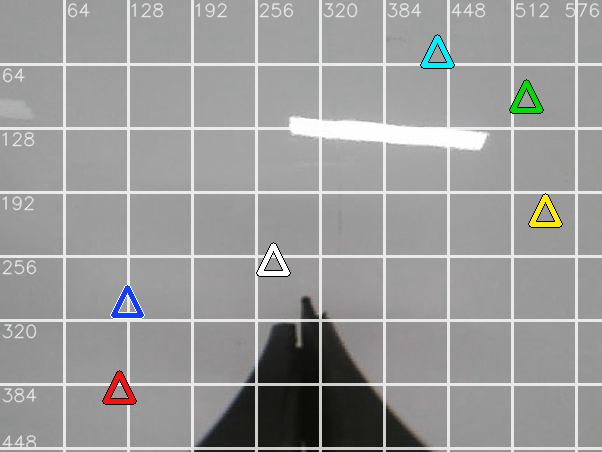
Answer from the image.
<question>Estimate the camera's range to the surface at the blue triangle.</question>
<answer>around 0.295 m</answer>
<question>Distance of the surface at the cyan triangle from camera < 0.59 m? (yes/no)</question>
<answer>yes</answer>
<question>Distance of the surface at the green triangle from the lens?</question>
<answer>around 0.285 m</answer>
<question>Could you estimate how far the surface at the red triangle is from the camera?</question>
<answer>around 0.296 m</answer>
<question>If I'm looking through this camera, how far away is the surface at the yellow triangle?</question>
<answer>around 0.283 m</answer>
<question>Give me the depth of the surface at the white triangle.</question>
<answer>around 0.290 m</answer>
